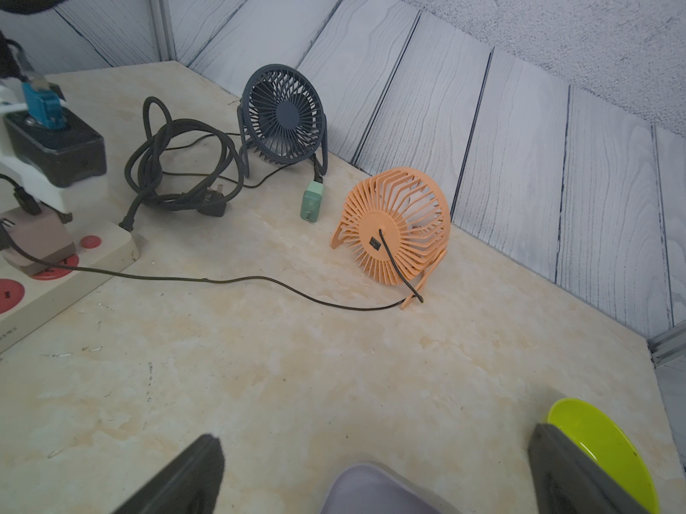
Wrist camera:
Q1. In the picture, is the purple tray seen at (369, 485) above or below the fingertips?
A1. below

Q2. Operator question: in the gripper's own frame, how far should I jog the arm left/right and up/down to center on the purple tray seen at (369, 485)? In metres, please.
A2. right: 0.004 metres, then down: 0.173 metres

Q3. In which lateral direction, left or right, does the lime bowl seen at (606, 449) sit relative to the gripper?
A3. right

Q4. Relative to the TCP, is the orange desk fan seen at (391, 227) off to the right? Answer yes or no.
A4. yes

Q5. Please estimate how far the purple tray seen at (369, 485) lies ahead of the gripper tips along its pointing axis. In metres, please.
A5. 0.084 metres

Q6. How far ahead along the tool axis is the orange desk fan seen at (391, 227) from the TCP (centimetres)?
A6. 26.2 centimetres

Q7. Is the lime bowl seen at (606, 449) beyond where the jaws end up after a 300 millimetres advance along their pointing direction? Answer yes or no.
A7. no

